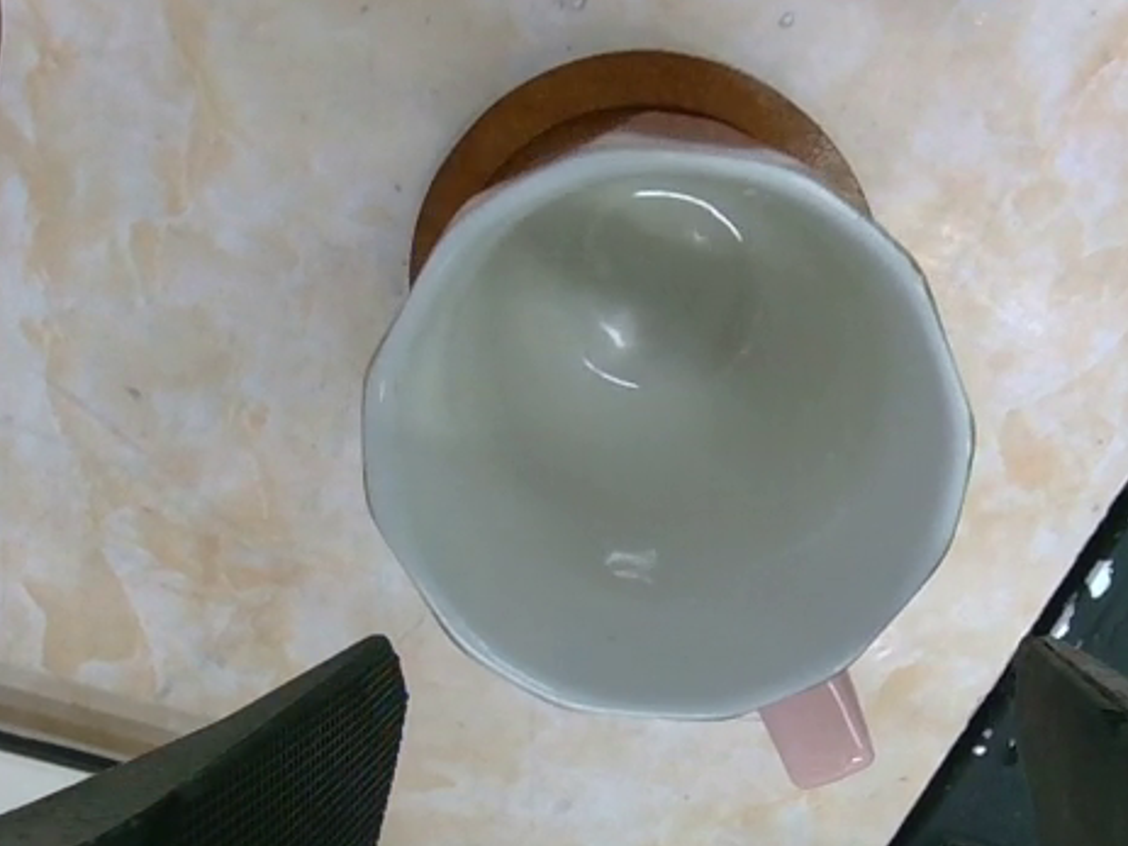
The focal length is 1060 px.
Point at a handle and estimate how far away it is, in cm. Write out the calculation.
Position in the image: (814, 722)
Endpoints: (780, 753), (862, 716)
Apparent span = sqrt((862 - 780)^2 + (753 - 716)^2) = 90 px
Actual span ≈ 2.6 cm
Depth = focal length * actual span / apparent span = 1060 * 2.6 / 90 = 30.6 cm
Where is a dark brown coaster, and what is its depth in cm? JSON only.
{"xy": [607, 88], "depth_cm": 22.5}
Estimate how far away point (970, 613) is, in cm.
29.8
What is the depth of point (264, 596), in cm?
28.2
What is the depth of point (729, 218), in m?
0.237
